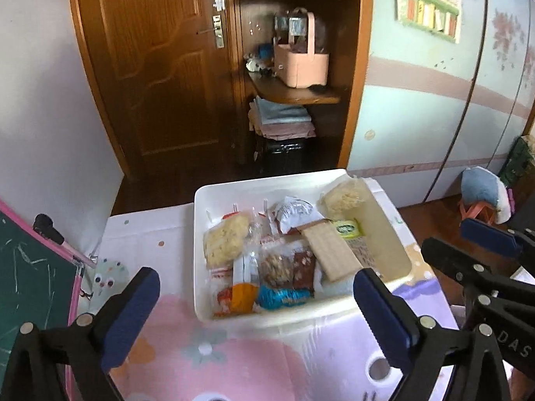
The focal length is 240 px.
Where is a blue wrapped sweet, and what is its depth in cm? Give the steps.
Location: (282, 297)
Opposite edges: (257, 296), (307, 301)
Apparent span = sqrt((307 - 257)**2 + (301 - 296)**2) = 50 px
Actual span ~ 6.7 cm
Depth = focal length * actual span / apparent span = 240 * 6.7 / 50 = 32.2 cm
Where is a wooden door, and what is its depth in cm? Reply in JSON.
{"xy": [154, 56], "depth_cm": 106.0}
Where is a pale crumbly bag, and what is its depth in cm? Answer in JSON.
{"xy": [224, 241], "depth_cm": 36.0}
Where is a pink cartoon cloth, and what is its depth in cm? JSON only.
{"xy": [239, 375], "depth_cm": 28.2}
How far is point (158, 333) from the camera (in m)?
0.326
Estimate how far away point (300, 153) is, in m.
1.203
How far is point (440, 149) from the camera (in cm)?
102.0
